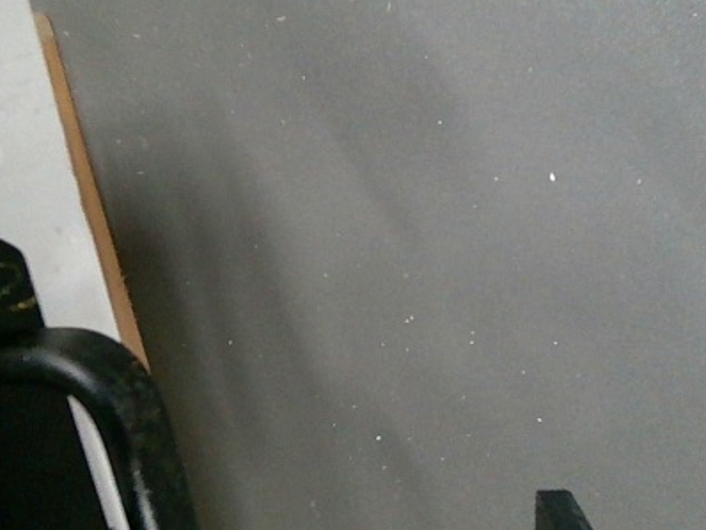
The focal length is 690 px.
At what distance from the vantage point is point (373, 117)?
0.254 metres

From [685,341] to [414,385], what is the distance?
10.4 centimetres

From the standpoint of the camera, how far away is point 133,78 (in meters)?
0.282

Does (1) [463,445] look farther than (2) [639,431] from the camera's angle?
Yes

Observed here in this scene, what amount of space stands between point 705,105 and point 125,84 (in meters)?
0.218

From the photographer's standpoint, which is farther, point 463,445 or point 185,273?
point 185,273

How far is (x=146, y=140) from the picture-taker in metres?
0.288

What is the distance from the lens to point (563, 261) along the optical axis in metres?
0.245

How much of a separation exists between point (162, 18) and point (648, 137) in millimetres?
186

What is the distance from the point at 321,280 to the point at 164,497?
141mm

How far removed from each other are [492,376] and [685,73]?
12.8 cm

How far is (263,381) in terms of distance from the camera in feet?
0.990

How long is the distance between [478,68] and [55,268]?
0.150 m

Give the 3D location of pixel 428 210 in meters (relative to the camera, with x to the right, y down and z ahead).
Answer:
(0.028, -0.020, 0.257)

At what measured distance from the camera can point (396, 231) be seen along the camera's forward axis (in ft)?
0.864

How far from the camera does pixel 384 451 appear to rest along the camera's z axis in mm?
291

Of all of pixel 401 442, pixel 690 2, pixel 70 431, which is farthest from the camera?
pixel 401 442

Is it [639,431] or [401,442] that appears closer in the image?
[639,431]

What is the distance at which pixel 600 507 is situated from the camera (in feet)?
0.873

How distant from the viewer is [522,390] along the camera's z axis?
0.264m

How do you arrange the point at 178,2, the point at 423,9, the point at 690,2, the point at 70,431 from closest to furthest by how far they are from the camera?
the point at 70,431 < the point at 690,2 < the point at 423,9 < the point at 178,2

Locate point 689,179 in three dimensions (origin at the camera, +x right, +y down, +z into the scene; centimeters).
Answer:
(11.2, -2.8, 22.4)

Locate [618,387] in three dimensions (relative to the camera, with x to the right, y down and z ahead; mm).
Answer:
(99, 46, 251)
